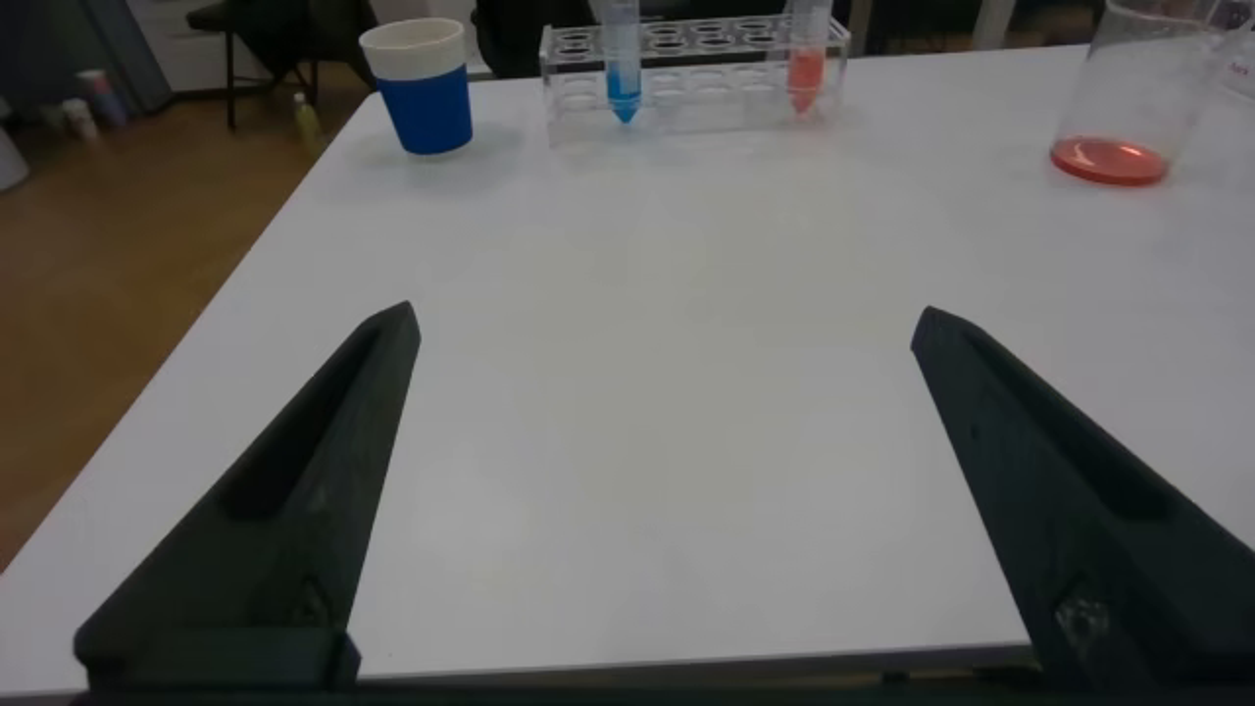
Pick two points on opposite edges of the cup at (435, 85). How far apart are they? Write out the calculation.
True span ≈ 6.5 cm
Edge pixels: (379, 90), (467, 83)
Apparent span = sqrt((467 - 379)^2 + (90 - 83)^2) = 88 px
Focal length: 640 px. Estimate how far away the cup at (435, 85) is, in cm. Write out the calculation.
Distance from the camera = focal length * true span / apparent span = 640 * 6.5 / 88 = 47.3 cm
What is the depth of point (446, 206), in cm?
45.3
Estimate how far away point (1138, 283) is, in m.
0.351
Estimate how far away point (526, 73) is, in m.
1.252
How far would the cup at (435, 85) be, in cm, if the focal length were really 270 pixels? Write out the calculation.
Distance from the camera = focal length * true span / apparent span = 270 * 6.5 / 88 = 19.9 cm
